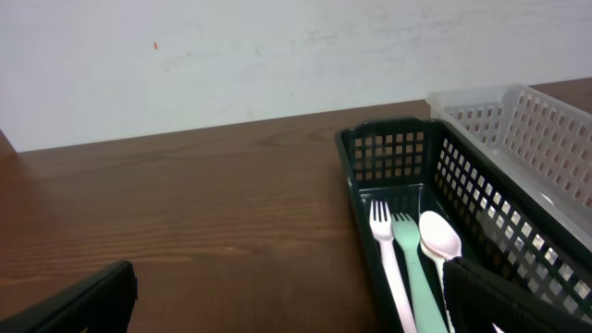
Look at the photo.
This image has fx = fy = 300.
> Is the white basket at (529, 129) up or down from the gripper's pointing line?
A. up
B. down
B
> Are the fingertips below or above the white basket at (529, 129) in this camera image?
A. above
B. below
B
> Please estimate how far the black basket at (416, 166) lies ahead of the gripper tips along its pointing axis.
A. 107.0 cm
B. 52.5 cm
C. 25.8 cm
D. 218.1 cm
C
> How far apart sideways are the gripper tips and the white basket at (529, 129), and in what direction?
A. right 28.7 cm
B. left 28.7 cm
A
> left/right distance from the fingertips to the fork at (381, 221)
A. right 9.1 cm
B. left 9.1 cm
A
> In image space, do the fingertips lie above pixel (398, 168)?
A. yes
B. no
B
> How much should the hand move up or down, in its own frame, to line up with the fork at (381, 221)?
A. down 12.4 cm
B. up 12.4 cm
A
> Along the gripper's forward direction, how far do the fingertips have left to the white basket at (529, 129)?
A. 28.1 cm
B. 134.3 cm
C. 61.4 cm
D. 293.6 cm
A
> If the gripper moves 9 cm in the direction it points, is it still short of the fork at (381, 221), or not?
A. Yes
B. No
A
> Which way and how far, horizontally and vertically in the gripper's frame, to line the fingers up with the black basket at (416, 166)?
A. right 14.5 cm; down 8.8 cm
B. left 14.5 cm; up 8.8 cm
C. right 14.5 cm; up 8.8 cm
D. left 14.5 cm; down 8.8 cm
A
